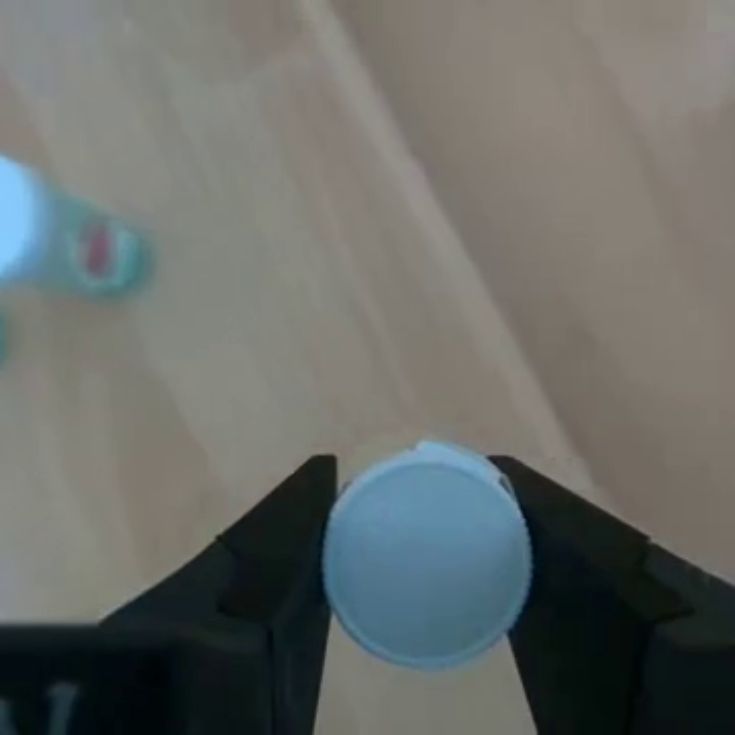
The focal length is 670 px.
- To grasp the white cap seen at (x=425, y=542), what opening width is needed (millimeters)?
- roughly 26 mm
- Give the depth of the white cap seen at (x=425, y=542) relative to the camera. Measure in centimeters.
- Roughly 8.2 cm.
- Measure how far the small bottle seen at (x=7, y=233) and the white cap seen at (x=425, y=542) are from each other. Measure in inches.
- Best guess: 4.1 in.
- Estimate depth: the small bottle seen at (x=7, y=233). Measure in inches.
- About 5.2 in.
